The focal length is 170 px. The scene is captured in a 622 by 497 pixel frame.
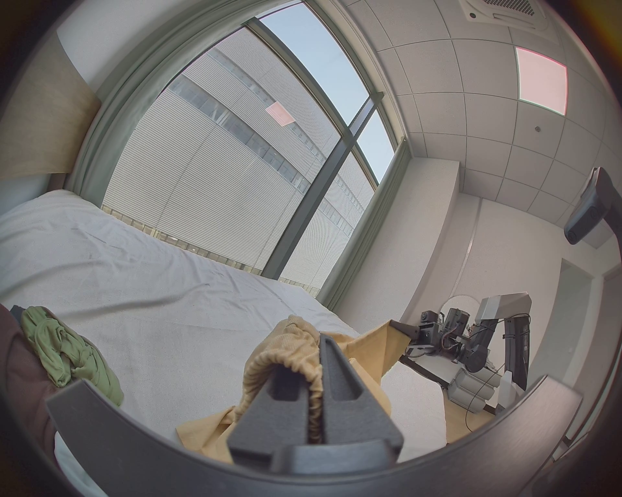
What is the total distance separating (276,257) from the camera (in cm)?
148.9

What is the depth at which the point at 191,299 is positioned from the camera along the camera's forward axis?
0.498m

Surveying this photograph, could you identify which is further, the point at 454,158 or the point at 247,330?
the point at 454,158

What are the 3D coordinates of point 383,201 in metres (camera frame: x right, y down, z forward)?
(0.962, -0.631, 2.058)

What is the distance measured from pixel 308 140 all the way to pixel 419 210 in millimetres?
1660

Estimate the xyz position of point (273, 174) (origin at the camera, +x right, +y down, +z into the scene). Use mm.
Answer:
(-296, -610, 1283)

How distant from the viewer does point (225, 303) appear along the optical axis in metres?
0.613

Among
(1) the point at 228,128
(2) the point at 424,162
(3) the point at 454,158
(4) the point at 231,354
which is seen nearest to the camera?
(4) the point at 231,354

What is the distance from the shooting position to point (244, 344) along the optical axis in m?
0.452

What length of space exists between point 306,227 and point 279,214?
0.873ft

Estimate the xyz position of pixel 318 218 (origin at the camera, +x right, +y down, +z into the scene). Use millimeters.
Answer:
(87, -311, 1661)

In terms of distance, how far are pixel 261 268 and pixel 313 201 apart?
30.65 inches

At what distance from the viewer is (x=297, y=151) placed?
1340 millimetres

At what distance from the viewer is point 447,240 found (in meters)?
2.173

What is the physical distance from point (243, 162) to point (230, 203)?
311mm

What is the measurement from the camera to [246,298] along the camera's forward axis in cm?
77.4

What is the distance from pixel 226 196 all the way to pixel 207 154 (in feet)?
1.056

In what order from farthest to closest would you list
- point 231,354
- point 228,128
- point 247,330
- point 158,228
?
1. point 228,128
2. point 158,228
3. point 247,330
4. point 231,354

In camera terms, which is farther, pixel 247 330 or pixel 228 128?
pixel 228 128

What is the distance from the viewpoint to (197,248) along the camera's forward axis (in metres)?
1.067

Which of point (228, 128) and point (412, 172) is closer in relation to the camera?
point (228, 128)

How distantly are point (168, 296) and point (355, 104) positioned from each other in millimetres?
2384

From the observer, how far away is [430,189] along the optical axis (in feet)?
6.428
